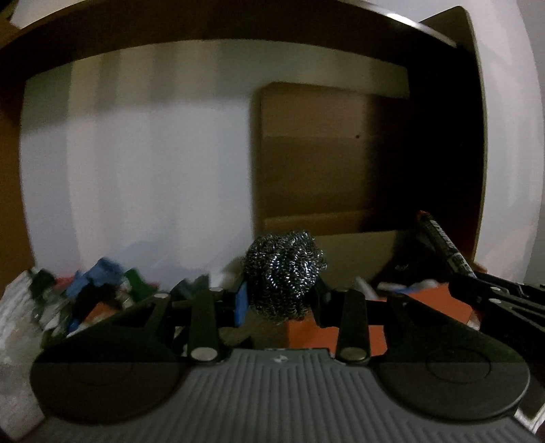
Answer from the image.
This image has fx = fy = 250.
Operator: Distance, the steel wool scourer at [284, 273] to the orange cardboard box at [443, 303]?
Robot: About 24.2 centimeters
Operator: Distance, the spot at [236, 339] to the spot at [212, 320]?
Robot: About 26.1 centimeters
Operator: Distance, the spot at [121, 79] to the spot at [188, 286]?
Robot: About 34.2 centimeters
